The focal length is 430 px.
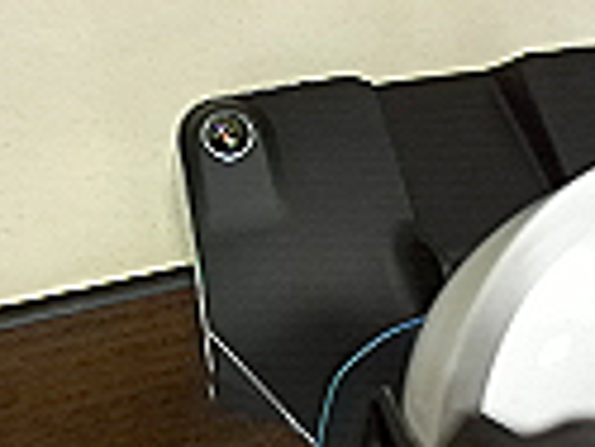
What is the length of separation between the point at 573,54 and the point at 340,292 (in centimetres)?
43.3

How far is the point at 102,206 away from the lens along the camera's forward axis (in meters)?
0.731

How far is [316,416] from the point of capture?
380 millimetres

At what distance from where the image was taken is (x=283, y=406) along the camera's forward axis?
38.3 centimetres

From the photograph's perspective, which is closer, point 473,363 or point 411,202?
point 473,363

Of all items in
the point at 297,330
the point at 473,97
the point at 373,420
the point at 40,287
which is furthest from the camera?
the point at 40,287

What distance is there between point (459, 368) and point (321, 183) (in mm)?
335

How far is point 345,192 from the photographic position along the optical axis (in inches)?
17.82

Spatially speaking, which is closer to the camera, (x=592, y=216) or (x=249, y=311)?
(x=592, y=216)

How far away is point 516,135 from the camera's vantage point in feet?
1.710

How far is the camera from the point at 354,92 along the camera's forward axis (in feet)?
1.601

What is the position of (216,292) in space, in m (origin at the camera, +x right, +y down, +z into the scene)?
(-0.076, 0.066, 0.421)

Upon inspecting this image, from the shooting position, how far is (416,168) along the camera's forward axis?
502 millimetres

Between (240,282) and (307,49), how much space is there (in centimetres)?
54.2

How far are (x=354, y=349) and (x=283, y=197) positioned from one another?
0.168 meters

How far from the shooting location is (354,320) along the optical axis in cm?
41.0

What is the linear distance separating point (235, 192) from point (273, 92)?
4.90 inches

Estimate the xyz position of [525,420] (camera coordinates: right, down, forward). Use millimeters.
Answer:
(80, 69, 144)

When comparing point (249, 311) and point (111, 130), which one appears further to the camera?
point (111, 130)

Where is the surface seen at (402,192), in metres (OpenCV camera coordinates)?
(0.112, -0.033, 0.452)

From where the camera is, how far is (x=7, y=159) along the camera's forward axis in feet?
2.418

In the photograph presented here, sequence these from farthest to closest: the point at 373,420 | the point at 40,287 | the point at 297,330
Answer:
the point at 40,287, the point at 297,330, the point at 373,420

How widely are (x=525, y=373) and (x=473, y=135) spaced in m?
0.431
